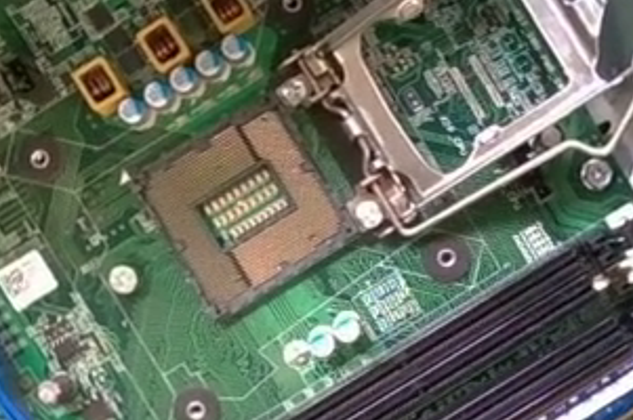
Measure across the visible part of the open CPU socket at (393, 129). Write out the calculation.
Physical size ~ 11.6 cm
Endpoints: (183, 259), (603, 0)
Apparent size = sqrt((603 - 183)**2 + (259 - 0)**2) = 493 px
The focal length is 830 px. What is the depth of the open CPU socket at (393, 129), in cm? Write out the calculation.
Depth = focal length * physical size / apparent size = 830 * 11.6 / 493 = 19.5 cm
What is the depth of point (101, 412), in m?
0.21
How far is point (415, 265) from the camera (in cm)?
21.1
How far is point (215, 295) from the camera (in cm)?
21.0
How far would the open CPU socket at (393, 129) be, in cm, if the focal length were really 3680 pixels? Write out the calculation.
Depth = focal length * physical size / apparent size = 3680 * 11.6 / 493 = 86.6 cm
